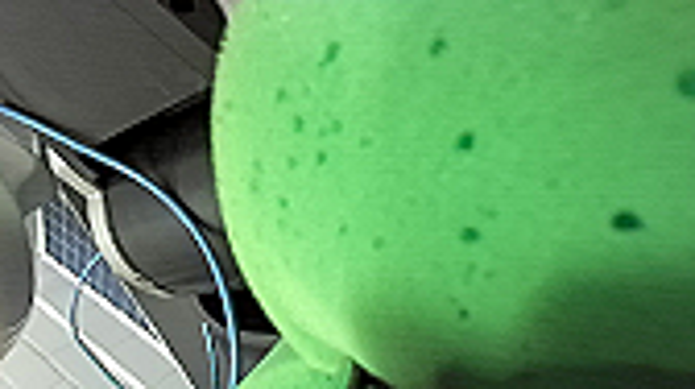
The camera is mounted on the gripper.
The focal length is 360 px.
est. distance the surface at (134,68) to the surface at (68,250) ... 114.2 cm
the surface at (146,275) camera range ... 21.7 cm
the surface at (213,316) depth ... 27.9 cm
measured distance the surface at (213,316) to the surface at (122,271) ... 8.3 cm
